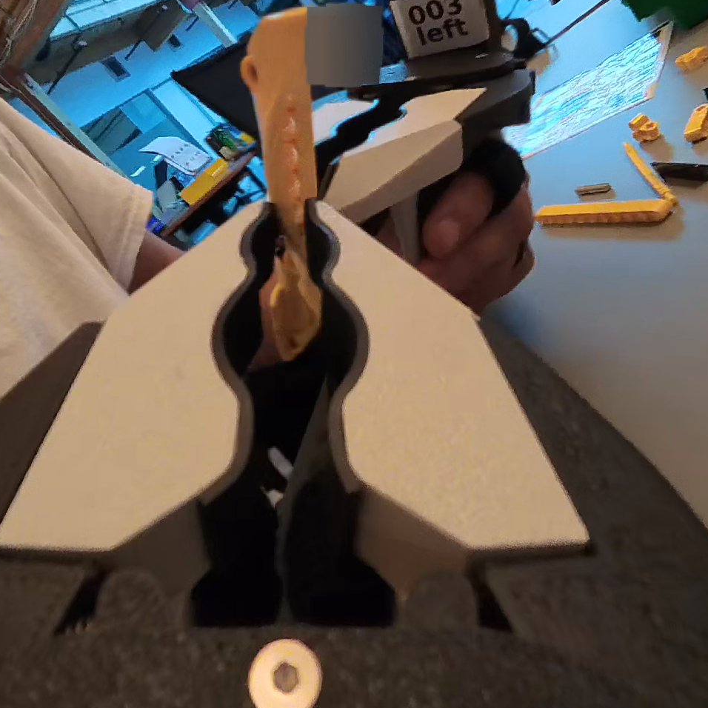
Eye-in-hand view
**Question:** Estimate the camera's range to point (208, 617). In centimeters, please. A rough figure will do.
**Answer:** about 25 cm

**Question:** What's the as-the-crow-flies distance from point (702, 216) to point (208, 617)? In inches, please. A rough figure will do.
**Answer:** about 10 in

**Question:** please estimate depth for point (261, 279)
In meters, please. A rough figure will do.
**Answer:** about 0.12 m

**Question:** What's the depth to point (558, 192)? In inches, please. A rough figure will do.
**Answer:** about 15 in

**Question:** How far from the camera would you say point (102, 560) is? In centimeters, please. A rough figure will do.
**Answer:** about 6 cm

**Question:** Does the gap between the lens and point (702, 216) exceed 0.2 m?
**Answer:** yes

